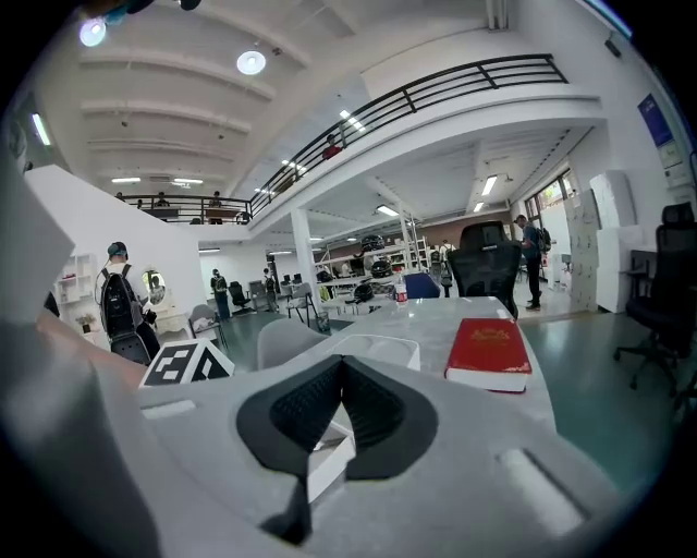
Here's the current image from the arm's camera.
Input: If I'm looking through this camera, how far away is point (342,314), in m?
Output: ~3.689 meters
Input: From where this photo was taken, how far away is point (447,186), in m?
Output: ~3.268 meters
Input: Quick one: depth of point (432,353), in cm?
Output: ~41.3 centimeters
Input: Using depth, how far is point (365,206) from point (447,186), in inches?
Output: ~82.4 inches
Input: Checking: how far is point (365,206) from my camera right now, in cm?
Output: ~413.0 centimeters
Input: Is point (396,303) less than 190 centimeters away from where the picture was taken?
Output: yep
